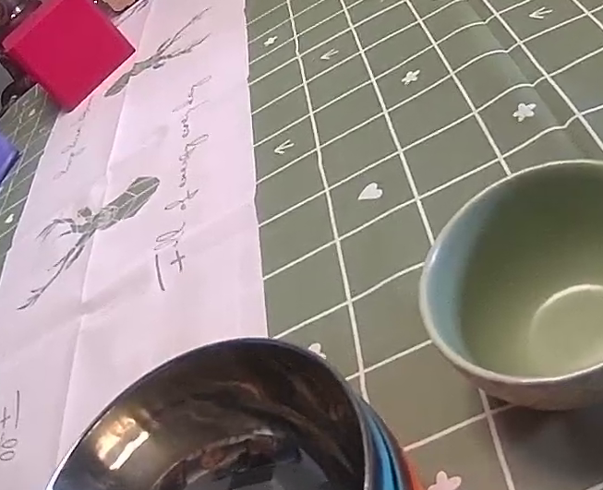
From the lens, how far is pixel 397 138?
42.0cm

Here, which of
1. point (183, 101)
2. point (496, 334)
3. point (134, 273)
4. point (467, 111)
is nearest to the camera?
point (496, 334)

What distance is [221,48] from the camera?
68.1 cm

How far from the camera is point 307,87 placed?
526mm

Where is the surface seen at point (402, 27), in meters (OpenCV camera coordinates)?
(0.074, -0.169, 0.510)

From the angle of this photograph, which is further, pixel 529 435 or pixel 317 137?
pixel 317 137

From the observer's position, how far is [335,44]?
0.551 metres

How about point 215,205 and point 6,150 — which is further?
point 6,150

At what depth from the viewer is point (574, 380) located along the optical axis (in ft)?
0.645

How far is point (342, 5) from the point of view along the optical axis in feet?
1.966

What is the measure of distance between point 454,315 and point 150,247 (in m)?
0.294

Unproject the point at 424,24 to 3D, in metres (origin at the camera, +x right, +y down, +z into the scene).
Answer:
(0.089, -0.168, 0.497)

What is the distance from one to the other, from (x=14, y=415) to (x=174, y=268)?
0.538ft

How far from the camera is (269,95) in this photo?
549 mm

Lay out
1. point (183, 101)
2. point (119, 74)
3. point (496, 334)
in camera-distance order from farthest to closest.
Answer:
point (119, 74) > point (183, 101) > point (496, 334)

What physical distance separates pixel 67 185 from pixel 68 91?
0.212 metres

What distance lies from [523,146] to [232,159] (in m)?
0.233

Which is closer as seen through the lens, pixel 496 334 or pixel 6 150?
pixel 496 334

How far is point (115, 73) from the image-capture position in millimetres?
837

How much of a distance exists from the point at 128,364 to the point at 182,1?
0.618 m

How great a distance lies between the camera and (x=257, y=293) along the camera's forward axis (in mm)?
395

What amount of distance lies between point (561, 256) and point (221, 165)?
0.994 ft

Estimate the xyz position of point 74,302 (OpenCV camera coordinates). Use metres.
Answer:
(-0.176, 0.040, 0.514)
